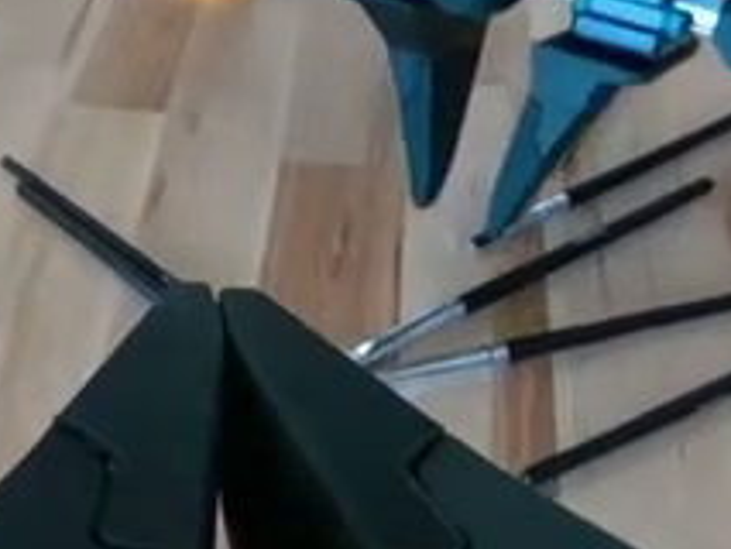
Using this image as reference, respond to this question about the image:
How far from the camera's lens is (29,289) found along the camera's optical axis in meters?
0.35

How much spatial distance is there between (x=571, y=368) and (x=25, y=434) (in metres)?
0.16

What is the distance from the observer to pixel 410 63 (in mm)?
340

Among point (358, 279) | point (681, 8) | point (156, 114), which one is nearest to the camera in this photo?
point (681, 8)

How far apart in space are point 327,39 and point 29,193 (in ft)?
0.46

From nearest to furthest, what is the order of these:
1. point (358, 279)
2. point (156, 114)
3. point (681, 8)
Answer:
point (681, 8), point (358, 279), point (156, 114)

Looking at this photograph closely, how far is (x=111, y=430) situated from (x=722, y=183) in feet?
1.16

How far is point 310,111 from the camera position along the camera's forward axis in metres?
0.41

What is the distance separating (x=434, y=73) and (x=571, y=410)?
104 mm

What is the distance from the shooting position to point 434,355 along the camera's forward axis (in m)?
0.34

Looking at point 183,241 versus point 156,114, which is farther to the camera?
point 156,114

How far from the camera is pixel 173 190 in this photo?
1.246 ft

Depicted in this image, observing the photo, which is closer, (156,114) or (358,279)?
(358,279)

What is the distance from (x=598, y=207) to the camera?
38.9 centimetres

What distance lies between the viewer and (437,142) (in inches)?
14.05

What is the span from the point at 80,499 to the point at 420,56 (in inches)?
11.24

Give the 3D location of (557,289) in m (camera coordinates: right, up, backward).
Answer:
(0.057, -0.004, -0.366)

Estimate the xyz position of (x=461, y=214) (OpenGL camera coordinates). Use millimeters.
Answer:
(30, 21, -383)

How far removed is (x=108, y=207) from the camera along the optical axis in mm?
373

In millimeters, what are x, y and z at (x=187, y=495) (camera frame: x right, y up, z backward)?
(-11, -13, -67)

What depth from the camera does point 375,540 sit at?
6.5cm

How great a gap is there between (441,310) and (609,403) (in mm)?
53

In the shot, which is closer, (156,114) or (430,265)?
(430,265)
